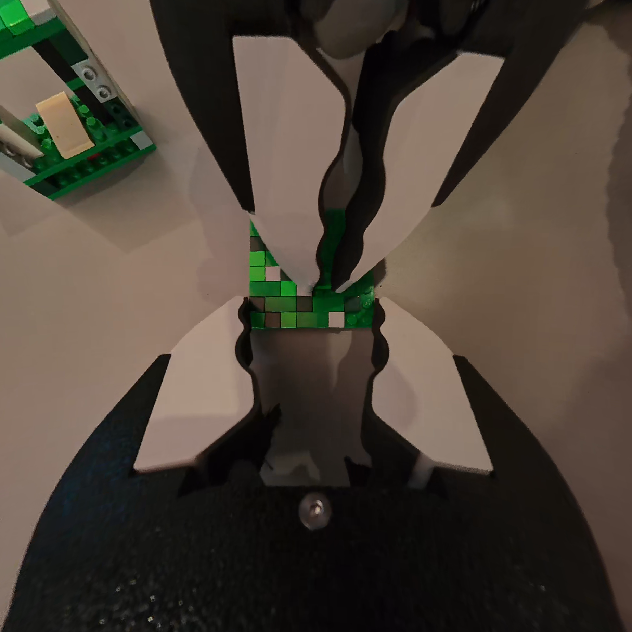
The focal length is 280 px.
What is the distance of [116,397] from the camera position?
0.137m

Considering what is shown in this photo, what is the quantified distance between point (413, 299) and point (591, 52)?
0.190 meters

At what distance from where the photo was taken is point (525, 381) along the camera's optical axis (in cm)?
14.2

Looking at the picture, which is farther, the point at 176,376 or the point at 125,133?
the point at 125,133

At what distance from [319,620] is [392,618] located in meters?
0.010

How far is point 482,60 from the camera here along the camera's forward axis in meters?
0.067

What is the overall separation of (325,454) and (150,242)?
14.5 cm

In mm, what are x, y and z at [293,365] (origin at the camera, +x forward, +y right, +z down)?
(141, -12, 26)

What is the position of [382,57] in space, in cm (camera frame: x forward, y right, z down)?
(8.2, 1.9, -7.5)

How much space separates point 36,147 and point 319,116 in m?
0.154

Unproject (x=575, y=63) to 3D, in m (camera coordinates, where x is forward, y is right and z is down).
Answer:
(0.169, 0.155, -0.151)

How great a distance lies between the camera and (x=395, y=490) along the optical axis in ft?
0.172

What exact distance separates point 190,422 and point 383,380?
5.4 cm

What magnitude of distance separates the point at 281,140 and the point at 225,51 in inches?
0.79

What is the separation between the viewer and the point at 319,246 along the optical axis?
0.106m

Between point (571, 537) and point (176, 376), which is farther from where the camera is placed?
point (176, 376)

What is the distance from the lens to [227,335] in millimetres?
98

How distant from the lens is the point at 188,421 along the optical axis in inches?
2.69

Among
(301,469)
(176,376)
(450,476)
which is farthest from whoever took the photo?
(301,469)

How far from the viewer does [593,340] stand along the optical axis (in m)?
0.145

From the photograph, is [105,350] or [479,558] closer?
[479,558]

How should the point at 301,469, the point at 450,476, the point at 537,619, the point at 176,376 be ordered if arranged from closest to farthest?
1. the point at 537,619
2. the point at 450,476
3. the point at 176,376
4. the point at 301,469

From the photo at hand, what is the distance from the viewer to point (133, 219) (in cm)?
15.1
